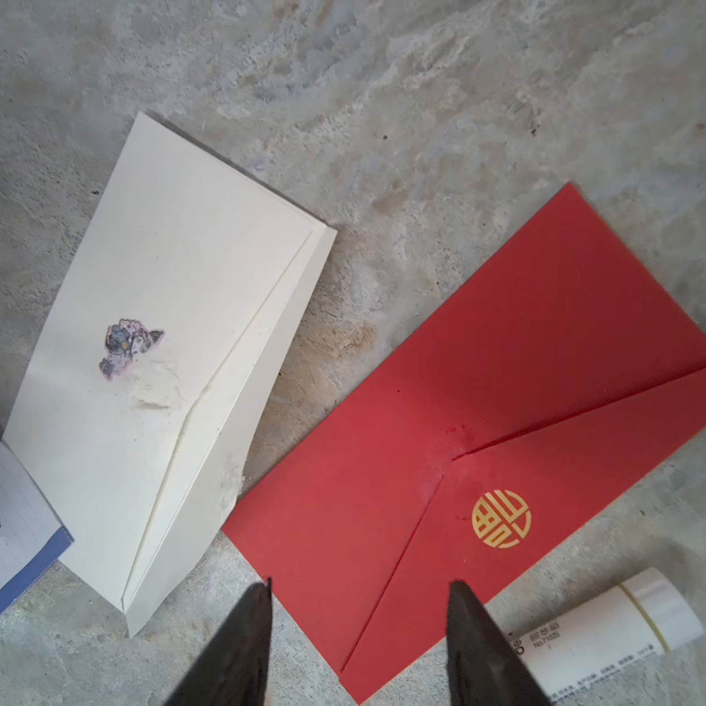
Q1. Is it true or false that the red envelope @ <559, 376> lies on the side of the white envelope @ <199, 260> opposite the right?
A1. False.

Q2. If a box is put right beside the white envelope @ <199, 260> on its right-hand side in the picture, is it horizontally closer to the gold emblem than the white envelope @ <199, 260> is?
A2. Yes.

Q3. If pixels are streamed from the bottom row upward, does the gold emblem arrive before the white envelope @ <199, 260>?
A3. Yes.

